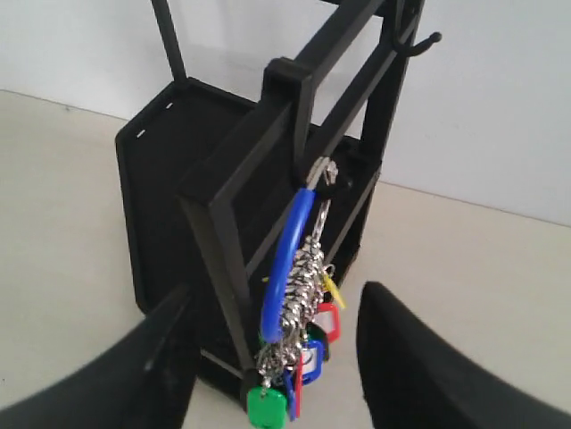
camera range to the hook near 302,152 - 18.1 cm
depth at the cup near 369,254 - not found
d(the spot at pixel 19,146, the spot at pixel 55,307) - 28.8 cm
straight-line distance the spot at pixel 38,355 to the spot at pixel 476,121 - 52.9 cm
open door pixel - no open door visible
